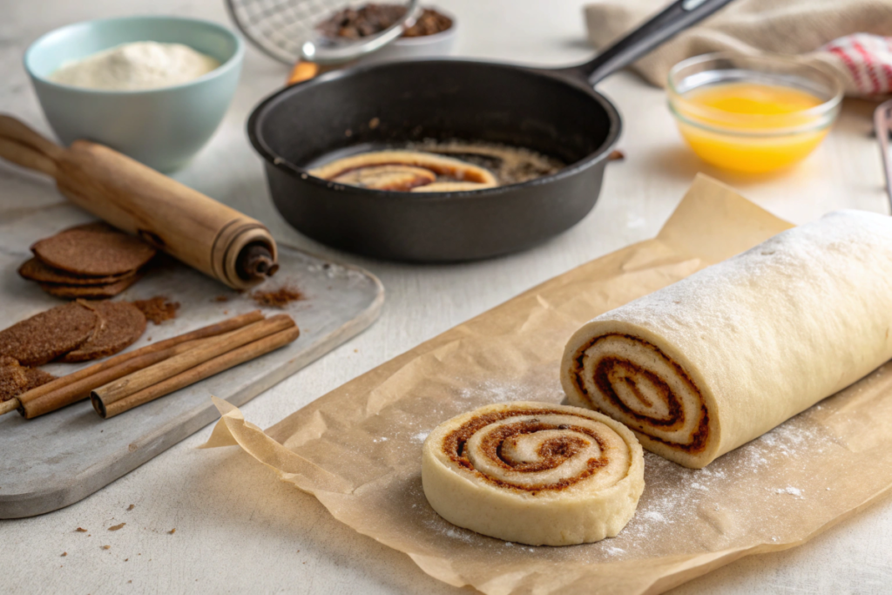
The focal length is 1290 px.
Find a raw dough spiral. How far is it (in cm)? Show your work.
Position in the image: (533, 473)
Endpoints: (422, 466), (642, 480)
Size in the image = sqrt((642 - 422)^2 + (480 - 466)^2) = 220 px
Real size ≈ 9.0 cm
Depth = focal length * real size / size in the image = 1290 * 9.0 / 220 = 52.8 cm
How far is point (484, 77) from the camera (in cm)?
77.6
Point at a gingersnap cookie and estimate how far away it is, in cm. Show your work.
Position in the image: (94, 251)
Endpoints: (31, 248), (154, 253)
Size in the image = sqrt((154 - 31)^2 + (253 - 248)^2) = 123 px
Real size ≈ 6.3 cm
Depth = focal length * real size / size in the image = 1290 * 6.3 / 123 = 66.1 cm
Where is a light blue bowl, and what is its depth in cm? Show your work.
Position in the image: (145, 111)
Endpoints: (32, 82), (232, 95)
Size in the image = sqrt((232 - 32)^2 + (95 - 82)^2) = 200 px
Real size ≈ 11.5 cm
Depth = focal length * real size / size in the image = 1290 * 11.5 / 200 = 74.2 cm
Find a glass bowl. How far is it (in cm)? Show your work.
Position in the image: (745, 127)
Endpoints: (670, 104), (834, 117)
Size in the image = sqrt((834 - 670)^2 + (117 - 104)^2) = 165 px
Real size ≈ 9.8 cm
Depth = focal length * real size / size in the image = 1290 * 9.8 / 165 = 76.6 cm
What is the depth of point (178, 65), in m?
0.75
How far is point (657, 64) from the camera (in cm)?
89.8
